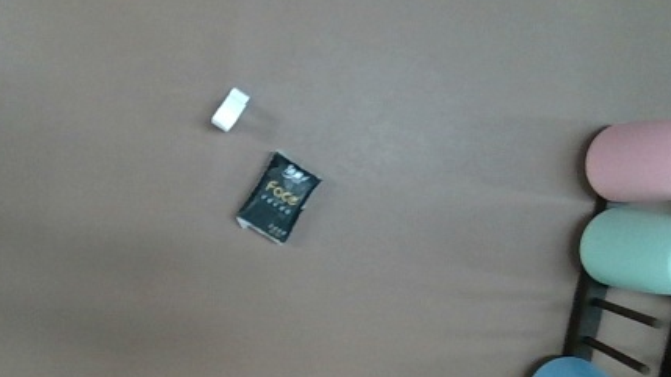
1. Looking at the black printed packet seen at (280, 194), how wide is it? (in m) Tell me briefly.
The breadth of the black printed packet seen at (280, 194) is about 0.049 m.
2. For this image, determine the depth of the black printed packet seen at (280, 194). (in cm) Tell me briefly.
Measured from the camera, the black printed packet seen at (280, 194) is 57.8 cm away.
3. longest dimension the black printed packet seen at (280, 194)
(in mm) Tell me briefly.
The estimated length of the black printed packet seen at (280, 194) is 75 mm.
